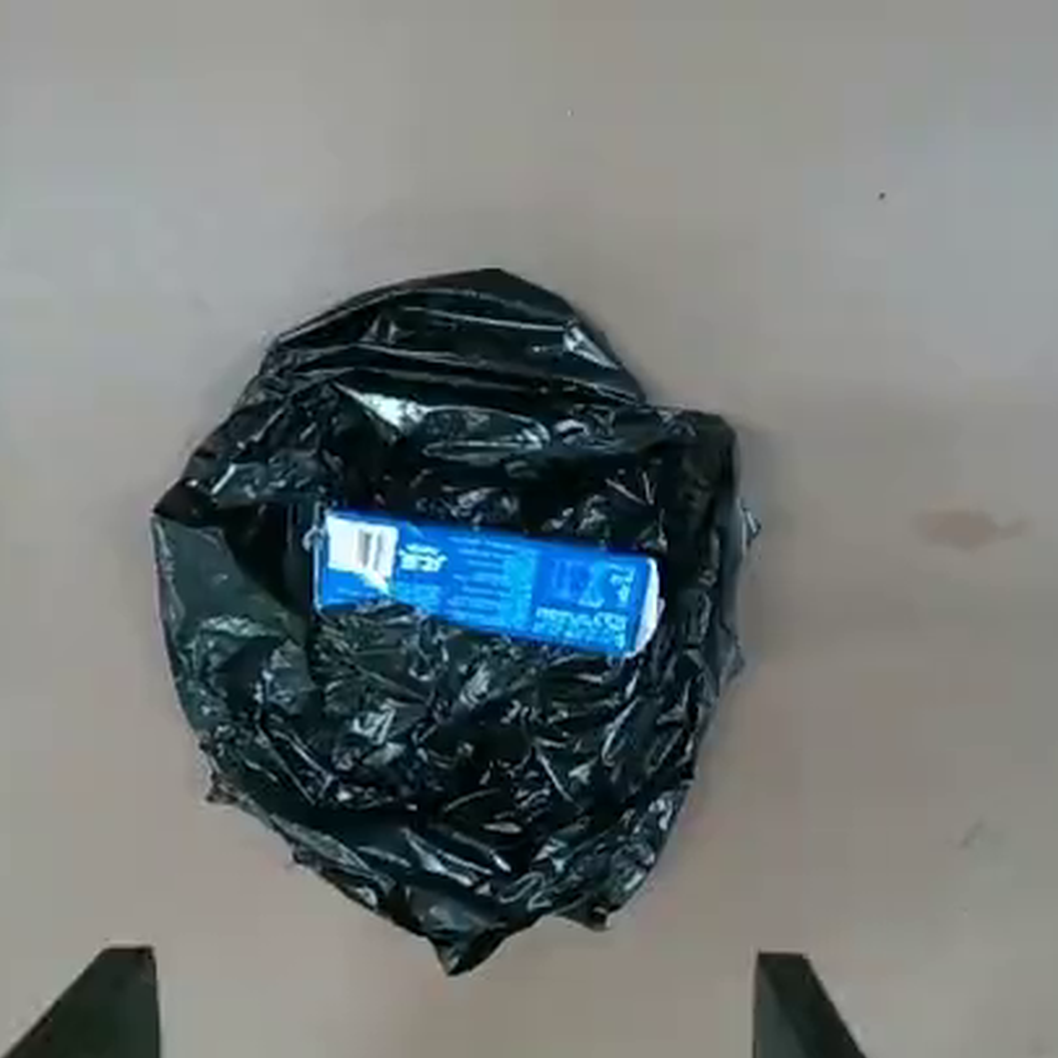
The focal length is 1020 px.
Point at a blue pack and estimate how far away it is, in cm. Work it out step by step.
Position in the image: (488, 579)
Opposite edges: (311, 551), (660, 610)
Span in pixels = sqrt((660 - 311)**2 + (610 - 551)**2) = 354 px
Real span ~ 18.9 cm
Depth = focal length * real span / span in pixels = 1020 * 18.9 / 354 = 54.5 cm
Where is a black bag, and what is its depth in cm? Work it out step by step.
Position in the image: (436, 783)
Opposite edges: (217, 425), (694, 772)
Span in pixels = sqrt((694 - 217)**2 + (772 - 425)**2) = 590 px
Real span ~ 32.9 cm
Depth = focal length * real span / span in pixels = 1020 * 32.9 / 590 = 56.9 cm
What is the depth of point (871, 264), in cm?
55.1
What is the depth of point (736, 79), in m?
0.522
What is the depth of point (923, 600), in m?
0.608
